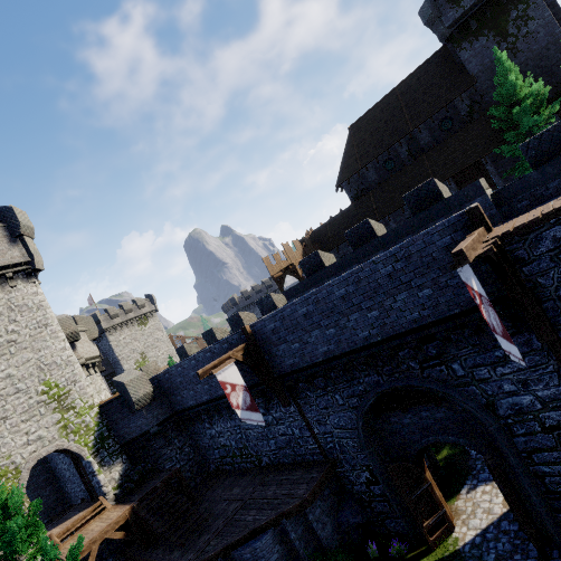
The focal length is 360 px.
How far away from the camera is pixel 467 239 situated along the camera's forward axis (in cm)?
840

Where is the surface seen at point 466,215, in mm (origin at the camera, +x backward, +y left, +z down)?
(-10028, -4982, -1726)

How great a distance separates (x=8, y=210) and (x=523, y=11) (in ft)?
131

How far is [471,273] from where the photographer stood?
8.52m

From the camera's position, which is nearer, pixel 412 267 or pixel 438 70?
pixel 412 267

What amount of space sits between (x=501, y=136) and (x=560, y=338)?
2591 centimetres

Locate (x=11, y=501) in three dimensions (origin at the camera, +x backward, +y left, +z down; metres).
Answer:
(-9.96, 8.03, 6.60)

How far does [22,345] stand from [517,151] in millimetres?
34417

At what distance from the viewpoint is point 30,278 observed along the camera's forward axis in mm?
20095

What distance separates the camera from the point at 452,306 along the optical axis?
11.0 m

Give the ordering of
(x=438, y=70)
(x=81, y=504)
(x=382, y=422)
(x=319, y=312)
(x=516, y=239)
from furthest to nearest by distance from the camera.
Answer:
(x=438, y=70) > (x=81, y=504) > (x=382, y=422) > (x=319, y=312) > (x=516, y=239)

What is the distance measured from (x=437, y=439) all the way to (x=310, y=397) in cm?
512

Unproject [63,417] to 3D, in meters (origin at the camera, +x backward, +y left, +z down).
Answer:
(-18.29, 11.71, 7.40)

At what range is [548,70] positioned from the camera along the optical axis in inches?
1186

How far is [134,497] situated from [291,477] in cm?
829

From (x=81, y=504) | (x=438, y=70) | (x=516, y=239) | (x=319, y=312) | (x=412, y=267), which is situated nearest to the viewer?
(x=516, y=239)

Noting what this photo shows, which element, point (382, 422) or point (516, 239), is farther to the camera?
point (382, 422)

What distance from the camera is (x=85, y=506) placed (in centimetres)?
1820

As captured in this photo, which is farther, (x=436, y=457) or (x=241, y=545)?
(x=436, y=457)

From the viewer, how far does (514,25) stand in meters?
30.6

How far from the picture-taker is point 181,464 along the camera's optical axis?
2081 centimetres

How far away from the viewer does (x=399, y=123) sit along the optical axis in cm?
3734

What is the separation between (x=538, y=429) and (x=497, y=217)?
6.93m
